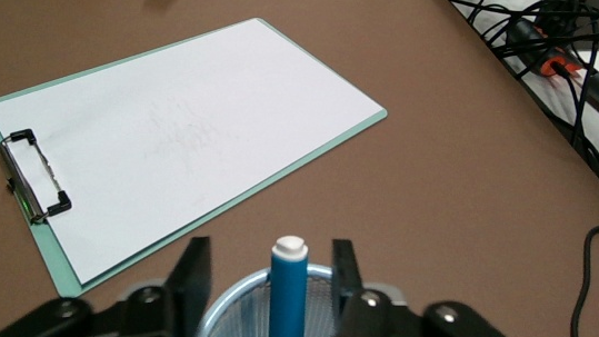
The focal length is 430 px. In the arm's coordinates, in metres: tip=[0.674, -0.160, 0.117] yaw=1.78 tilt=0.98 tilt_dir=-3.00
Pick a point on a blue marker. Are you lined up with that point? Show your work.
Blue marker: pixel (290, 251)
Going straight down, the gripper lands at: (271, 280)
Gap right in the picture ≈ 0.007 m
Gap up in the picture ≈ 0.008 m
Picture right, in the arm's axes = (cos(yaw), sin(yaw)) = (cos(1.78), sin(1.78)) = (-0.208, 0.978)
Picture up, in the arm's axes = (-sin(yaw), cos(yaw)) = (-0.978, -0.208)
Move = gap right × picture right + gap up × picture up = 0.007 × (-0.208, 0.978) + 0.008 × (-0.978, -0.208) = (-0.009, 0.005) m
New position = tip + move = (0.674, -0.160) + (-0.009, 0.005) = (0.665, -0.155) m
Length of the move = √((-0.009)² + 0.005²) = 0.010 m
Lined up (within 0.02 m)? 0.010 < 0.02, so yes
